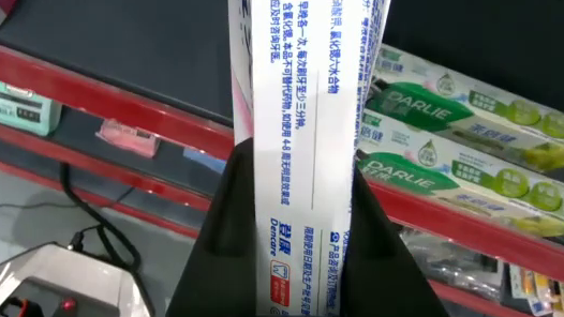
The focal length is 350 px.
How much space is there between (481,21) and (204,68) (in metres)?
0.33

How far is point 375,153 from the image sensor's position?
0.971ft

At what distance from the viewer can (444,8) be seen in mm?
423

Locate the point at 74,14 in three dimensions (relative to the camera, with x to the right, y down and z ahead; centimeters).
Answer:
(-20.4, -14.2, 33.1)

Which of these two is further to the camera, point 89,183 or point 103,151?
point 89,183

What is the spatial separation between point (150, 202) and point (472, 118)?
0.94 meters

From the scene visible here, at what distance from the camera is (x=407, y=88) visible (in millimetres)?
320

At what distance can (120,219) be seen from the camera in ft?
3.67

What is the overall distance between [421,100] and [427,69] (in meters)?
0.03

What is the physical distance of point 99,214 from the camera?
1066 millimetres

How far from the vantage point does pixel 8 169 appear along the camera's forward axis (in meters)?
0.96

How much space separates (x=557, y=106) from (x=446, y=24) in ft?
0.51

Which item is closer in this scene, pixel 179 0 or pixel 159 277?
pixel 179 0

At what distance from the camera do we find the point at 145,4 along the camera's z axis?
349 mm

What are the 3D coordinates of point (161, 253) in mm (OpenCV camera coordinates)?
(-399, 315, 1132)

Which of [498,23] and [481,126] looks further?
[498,23]

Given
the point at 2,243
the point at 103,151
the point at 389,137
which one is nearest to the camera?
the point at 389,137

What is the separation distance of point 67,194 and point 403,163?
1069 millimetres

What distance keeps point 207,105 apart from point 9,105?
0.55m

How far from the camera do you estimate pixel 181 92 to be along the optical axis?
0.33 m

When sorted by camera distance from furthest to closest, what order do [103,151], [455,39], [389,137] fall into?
[103,151] → [455,39] → [389,137]

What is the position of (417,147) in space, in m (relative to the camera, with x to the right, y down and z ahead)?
(0.114, -0.009, 0.303)

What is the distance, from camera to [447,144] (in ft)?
1.02
